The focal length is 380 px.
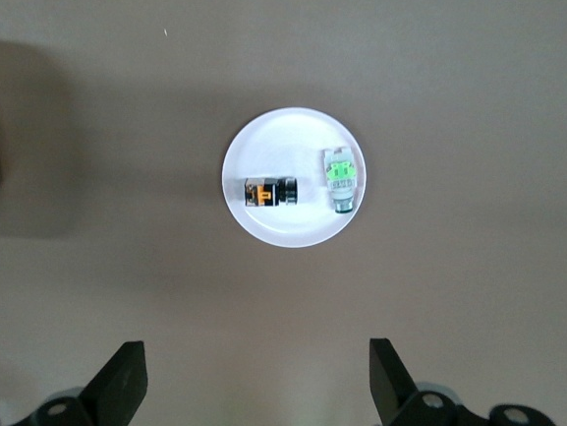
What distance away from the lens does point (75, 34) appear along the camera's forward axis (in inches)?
17.56

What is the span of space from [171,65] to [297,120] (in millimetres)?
167

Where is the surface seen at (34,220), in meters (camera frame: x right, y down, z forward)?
(-0.348, 0.011, 0.528)

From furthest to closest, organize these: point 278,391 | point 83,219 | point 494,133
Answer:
point 278,391, point 83,219, point 494,133

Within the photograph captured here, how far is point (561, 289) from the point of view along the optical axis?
1.828 ft

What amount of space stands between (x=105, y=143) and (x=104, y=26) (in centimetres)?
14.0

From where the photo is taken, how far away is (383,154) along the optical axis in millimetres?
492

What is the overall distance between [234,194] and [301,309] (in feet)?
0.673

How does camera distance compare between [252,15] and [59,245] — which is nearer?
[252,15]

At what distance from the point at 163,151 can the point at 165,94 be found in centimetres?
7.1

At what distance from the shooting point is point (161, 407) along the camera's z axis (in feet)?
2.102

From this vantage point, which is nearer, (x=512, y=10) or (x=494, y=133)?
(x=512, y=10)

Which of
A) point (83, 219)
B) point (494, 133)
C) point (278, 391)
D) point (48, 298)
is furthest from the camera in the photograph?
point (278, 391)

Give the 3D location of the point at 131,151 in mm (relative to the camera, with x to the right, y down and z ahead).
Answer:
(-199, -81, 493)

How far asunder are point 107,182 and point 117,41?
0.585 ft

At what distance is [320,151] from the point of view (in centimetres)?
48.5

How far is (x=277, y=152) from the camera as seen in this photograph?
48.6cm

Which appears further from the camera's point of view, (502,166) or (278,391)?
(278,391)

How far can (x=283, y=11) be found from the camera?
0.436m

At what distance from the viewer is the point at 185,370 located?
61.3cm

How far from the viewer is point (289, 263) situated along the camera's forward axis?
0.547m

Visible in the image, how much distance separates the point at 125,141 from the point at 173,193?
9.0 cm

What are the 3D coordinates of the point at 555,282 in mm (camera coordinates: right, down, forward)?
(398, 102, 553)
